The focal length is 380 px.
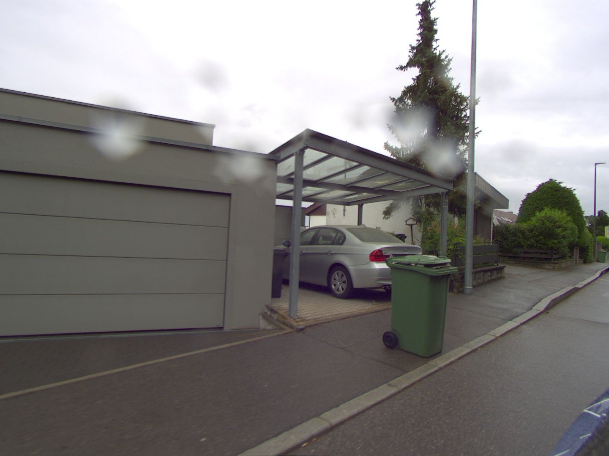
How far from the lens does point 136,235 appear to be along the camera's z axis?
5593mm

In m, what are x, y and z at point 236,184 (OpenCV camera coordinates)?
(-1.13, -0.69, 6.20)

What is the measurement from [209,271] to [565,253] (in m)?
19.2

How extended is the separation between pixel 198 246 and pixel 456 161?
850 cm

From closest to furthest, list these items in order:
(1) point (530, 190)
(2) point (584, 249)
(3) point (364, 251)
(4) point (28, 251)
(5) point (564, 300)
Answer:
1. (4) point (28, 251)
2. (3) point (364, 251)
3. (5) point (564, 300)
4. (1) point (530, 190)
5. (2) point (584, 249)

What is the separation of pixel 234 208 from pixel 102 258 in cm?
207

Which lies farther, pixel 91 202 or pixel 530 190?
pixel 530 190

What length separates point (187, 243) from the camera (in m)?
5.88

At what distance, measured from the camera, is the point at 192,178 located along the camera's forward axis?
5.89 m

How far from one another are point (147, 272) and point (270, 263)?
6.40ft

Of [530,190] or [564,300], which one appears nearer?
[564,300]

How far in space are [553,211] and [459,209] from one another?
962 centimetres

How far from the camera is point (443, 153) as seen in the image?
11.5m

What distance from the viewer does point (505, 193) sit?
16856 millimetres

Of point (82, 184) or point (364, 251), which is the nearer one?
point (82, 184)

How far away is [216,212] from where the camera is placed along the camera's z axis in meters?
6.13

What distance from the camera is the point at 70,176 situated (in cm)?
520

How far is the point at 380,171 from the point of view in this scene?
25.8 feet

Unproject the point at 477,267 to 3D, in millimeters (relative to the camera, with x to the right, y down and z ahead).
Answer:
(4209, 931, 9384)

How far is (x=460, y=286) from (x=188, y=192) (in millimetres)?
6034

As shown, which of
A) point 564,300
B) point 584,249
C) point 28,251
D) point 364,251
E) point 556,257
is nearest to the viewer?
point 28,251

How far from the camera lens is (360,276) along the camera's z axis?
694 centimetres

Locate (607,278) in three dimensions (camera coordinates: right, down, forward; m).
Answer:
(11.24, 1.80, 14.45)
